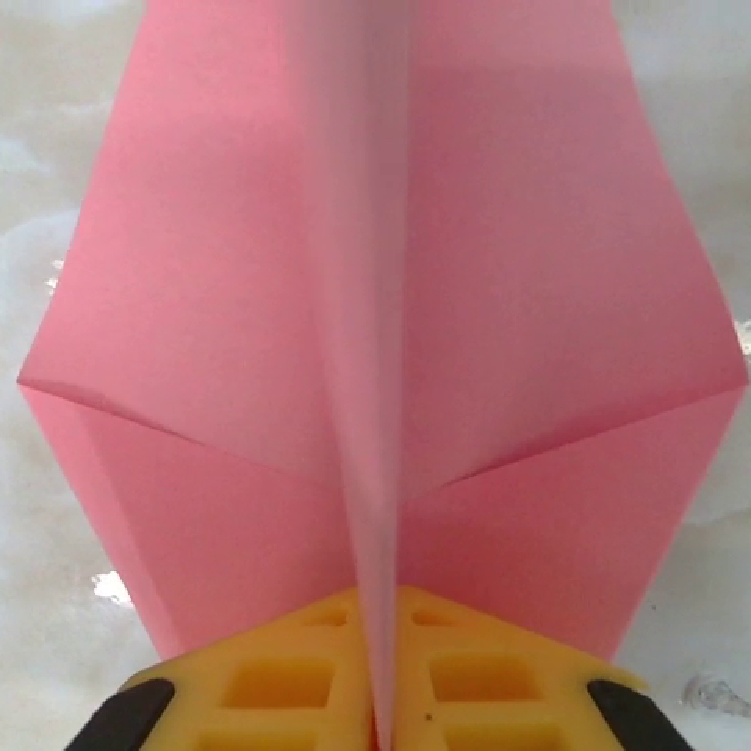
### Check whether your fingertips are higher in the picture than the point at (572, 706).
Yes.

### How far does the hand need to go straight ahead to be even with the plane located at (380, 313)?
1.5 cm.

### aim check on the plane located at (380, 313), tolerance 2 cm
No.

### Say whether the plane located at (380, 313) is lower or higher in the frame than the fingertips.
Higher.

